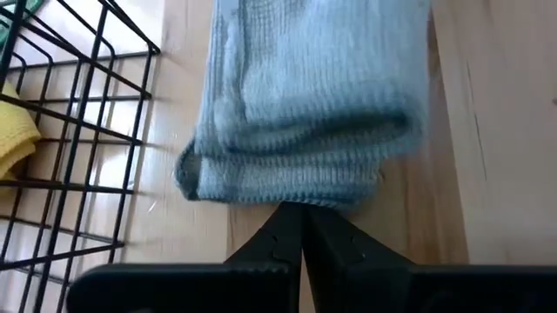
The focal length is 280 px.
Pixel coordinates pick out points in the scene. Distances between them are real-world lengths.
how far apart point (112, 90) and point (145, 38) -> About 3 cm.
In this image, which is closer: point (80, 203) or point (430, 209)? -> That's point (430, 209).
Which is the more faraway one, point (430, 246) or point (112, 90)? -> Farther: point (112, 90)
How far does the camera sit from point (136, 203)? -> Around 12 cm.
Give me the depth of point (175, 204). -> Roughly 11 cm from the viewpoint.
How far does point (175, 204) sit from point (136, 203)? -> It's about 2 cm.
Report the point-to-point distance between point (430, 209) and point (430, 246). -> Approximately 1 cm.
